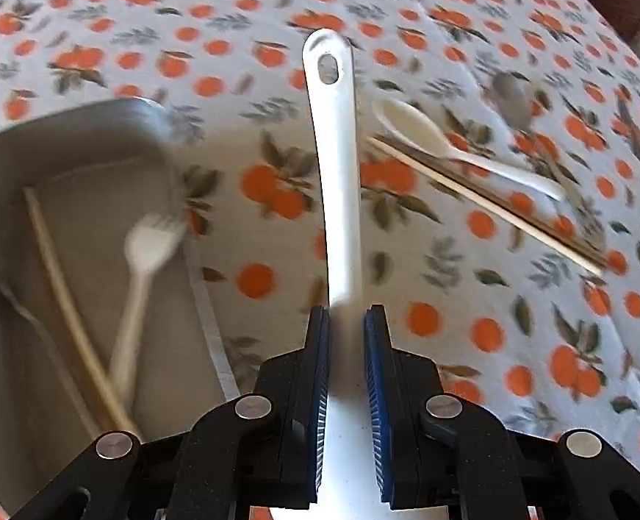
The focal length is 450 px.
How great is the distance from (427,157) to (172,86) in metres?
0.190

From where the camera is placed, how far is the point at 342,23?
35.3 centimetres

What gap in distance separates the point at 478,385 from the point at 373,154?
16.3 centimetres

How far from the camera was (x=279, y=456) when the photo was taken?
2.87 inches

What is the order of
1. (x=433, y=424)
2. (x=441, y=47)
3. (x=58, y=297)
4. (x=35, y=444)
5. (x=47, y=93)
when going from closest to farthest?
(x=433, y=424)
(x=35, y=444)
(x=58, y=297)
(x=47, y=93)
(x=441, y=47)

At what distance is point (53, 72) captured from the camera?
292 mm

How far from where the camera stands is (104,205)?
25.1 centimetres

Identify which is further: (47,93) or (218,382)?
(47,93)

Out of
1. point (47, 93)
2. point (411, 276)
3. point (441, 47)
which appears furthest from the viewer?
point (441, 47)

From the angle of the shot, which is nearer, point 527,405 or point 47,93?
point 527,405

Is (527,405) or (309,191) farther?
(309,191)

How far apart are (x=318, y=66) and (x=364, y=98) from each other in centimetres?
23.3

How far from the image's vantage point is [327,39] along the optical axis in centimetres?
9.6

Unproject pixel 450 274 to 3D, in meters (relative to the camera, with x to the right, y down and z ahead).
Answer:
(0.079, 0.010, 0.266)

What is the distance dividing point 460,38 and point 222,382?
1.159ft

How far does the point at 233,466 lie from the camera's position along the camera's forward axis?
0.212 ft

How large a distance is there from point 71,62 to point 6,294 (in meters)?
0.202

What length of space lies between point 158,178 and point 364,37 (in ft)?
0.697

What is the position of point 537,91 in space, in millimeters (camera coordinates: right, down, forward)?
(197, -149, 354)

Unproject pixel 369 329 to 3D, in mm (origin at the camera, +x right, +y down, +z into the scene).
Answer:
(12, 17, 110)

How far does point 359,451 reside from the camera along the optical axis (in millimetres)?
114

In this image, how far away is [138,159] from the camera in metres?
0.265

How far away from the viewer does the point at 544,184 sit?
296mm
